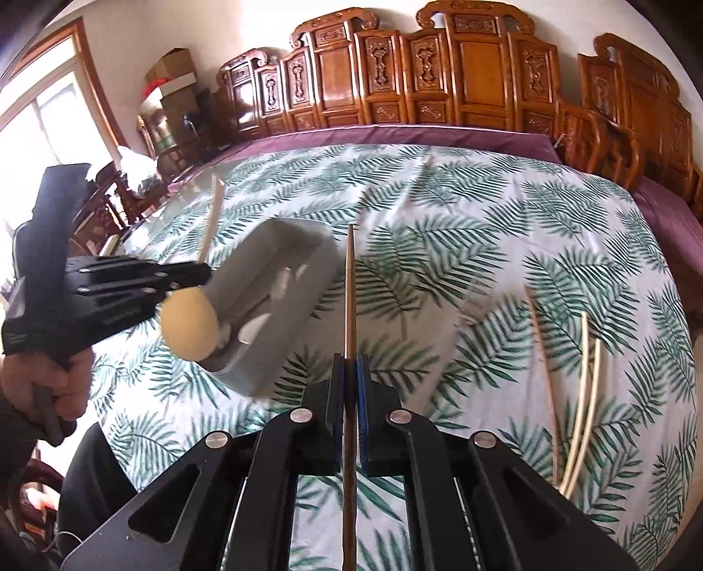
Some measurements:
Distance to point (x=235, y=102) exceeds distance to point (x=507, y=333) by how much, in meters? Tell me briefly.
Estimated 1.139 metres.

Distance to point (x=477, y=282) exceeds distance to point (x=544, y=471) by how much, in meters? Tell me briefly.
Estimated 0.134 metres.

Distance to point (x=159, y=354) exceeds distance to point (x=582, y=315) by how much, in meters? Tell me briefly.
Estimated 0.094 metres.

